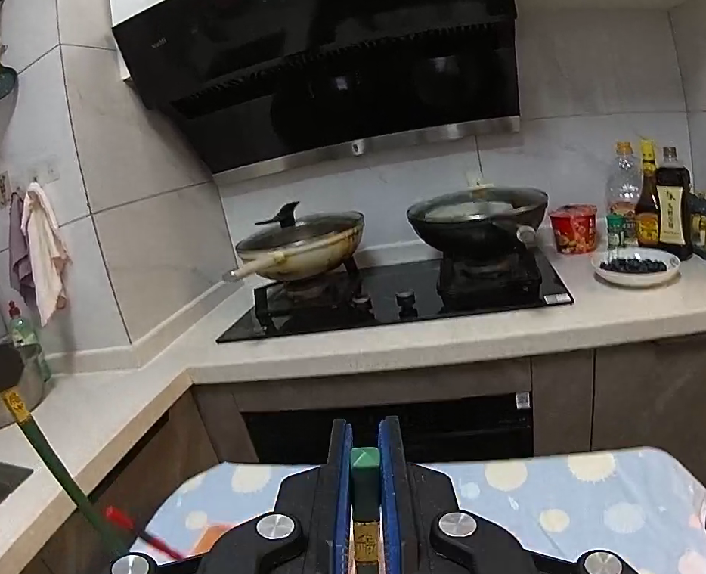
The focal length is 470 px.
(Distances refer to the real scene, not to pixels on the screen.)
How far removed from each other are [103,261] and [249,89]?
0.551 metres

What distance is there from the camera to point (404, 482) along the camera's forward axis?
92 mm

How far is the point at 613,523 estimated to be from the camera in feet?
1.300

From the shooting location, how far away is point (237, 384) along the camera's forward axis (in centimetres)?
91.1

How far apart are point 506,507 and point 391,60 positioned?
98.1 cm

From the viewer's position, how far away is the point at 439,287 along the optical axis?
1.039 metres

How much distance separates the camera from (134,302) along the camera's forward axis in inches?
38.77

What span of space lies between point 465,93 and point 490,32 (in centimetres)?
19.4

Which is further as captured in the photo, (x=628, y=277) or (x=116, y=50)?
(x=116, y=50)

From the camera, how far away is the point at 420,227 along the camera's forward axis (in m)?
1.006

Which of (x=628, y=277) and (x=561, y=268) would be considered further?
(x=561, y=268)

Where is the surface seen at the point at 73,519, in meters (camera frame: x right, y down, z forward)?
(-0.431, 0.343, 0.557)

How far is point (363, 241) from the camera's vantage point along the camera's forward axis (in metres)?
1.372

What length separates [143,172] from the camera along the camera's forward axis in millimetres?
1054

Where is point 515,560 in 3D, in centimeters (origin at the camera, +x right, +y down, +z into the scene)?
(2.7, 4.5, 6.5)

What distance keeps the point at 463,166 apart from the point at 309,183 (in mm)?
443

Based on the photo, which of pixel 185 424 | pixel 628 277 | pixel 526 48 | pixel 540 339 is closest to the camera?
pixel 540 339

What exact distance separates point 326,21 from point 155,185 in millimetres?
578

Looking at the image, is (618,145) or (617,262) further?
(618,145)

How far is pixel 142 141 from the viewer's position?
1.054 m

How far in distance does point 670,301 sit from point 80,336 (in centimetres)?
126.4

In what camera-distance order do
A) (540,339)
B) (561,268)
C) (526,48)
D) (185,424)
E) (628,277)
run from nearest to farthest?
(540,339) → (628,277) → (185,424) → (561,268) → (526,48)

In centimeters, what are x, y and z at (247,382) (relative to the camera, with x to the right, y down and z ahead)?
(-21.0, 18.7, 90.5)
